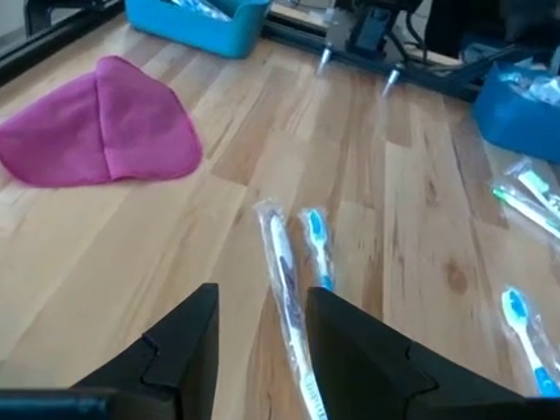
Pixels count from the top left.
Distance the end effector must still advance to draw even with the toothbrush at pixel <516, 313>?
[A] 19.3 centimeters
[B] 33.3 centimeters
A
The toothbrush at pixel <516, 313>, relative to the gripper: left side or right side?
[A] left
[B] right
B
